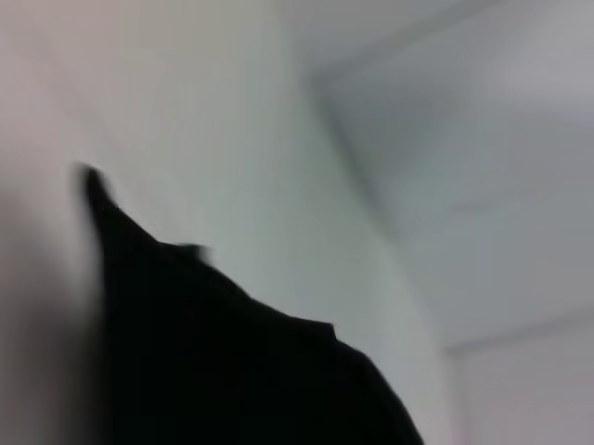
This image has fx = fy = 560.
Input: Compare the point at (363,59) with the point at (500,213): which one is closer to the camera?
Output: The point at (363,59).
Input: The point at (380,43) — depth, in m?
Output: ~0.903 meters.
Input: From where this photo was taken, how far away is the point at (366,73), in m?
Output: ~0.933 meters.
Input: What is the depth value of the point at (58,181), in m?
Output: ~0.316 meters.
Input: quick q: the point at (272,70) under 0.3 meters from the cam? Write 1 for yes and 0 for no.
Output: 0
